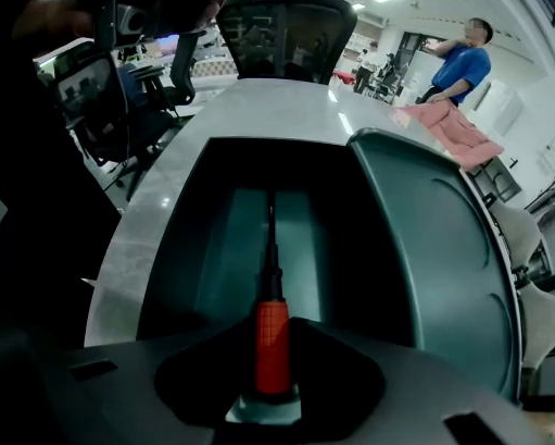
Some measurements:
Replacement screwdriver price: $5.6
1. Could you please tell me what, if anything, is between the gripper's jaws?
A red-handled tool
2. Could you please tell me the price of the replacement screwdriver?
The replacement screwdriver costs $5.6.
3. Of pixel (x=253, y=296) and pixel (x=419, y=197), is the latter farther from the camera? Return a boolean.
false
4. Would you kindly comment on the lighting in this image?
The foreground is quite dark and shadowy, while the room behind is brightly lit.
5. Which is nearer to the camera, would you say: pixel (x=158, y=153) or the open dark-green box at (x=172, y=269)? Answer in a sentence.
It's the open dark-green box at (x=172, y=269).
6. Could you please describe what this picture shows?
A wrist or gripper camera looks down at a red-handled tool with a dark shaft above an open dark-green box on a pale table, with office chairs and people in the background.
